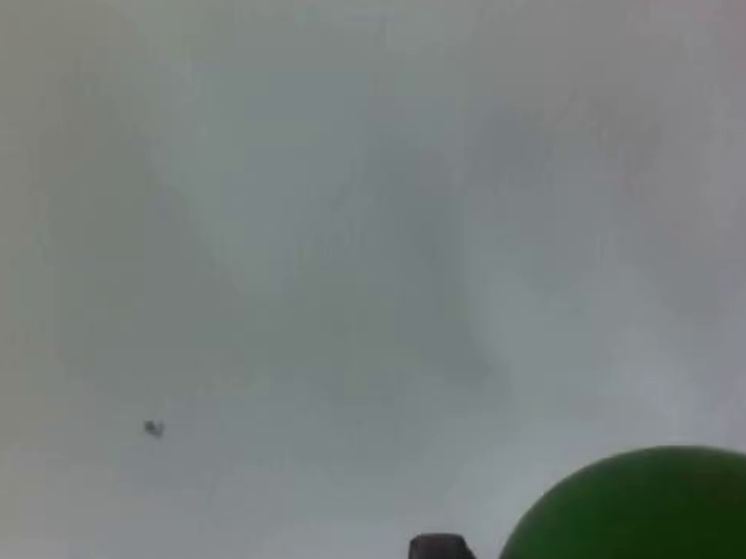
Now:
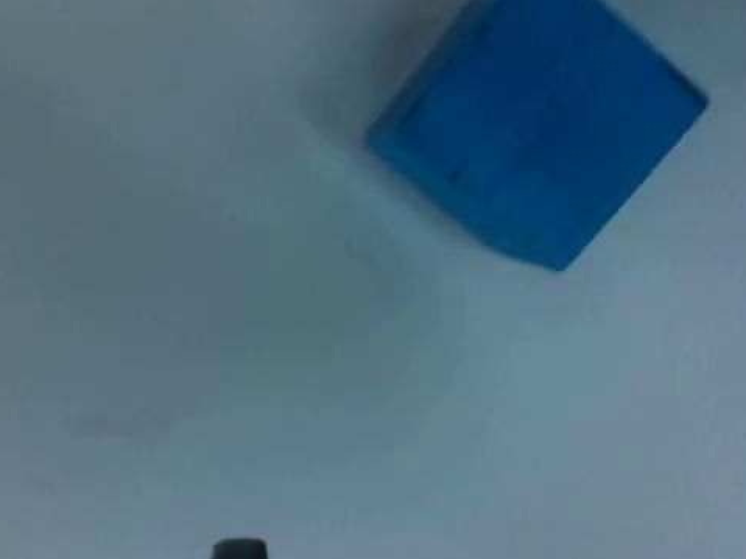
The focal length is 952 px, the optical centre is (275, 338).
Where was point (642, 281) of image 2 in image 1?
out of view
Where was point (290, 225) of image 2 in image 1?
[708, 423]
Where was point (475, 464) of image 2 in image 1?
out of view
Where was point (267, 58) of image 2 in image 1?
[742, 205]
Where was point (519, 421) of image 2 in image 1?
out of view
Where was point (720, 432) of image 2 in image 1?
out of view
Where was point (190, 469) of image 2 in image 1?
out of view
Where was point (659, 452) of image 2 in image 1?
out of view
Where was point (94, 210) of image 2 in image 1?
[462, 340]
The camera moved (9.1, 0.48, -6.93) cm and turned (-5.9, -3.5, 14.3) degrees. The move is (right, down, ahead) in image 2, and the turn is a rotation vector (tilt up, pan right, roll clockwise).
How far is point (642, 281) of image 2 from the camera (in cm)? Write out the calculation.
Same point in image 1: out of view, so can't triangulate
Estimated depth ≈ 25.7 cm
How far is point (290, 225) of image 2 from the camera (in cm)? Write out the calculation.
Same point in image 1: (708, 423)
Lens distortion: small
Corrected for the turn = (708, 423) rotated by (5.9, 3.5, -14.3) degrees = (776, 206)
Shift in x = 776 - 290 = 486 px
Pixels from centre = 776 - 275 = 501 px
Depth = (focal length × move right - pixels from centre × move ahead) / shift = (952 × 9.1 - 501 × (-6.93)) / 486 = (8663.2 - (-3471.93)) / 486 = 12135.13 / 486 = 25.0 cm
